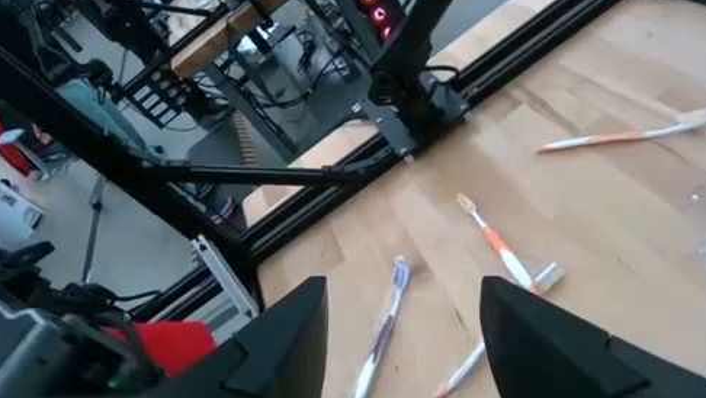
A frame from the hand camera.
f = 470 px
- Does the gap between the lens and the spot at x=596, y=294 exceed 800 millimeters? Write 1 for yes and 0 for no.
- 0
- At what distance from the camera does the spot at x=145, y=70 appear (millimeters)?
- Estimated at 1869 millimeters.
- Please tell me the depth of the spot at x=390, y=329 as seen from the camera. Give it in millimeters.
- About 543 millimeters from the camera.
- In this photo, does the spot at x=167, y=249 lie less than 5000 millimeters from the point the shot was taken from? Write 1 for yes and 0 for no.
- 1
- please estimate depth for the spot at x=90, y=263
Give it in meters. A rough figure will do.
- 3.17 meters, roughly.
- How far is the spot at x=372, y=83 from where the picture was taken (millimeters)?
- Around 659 millimeters.
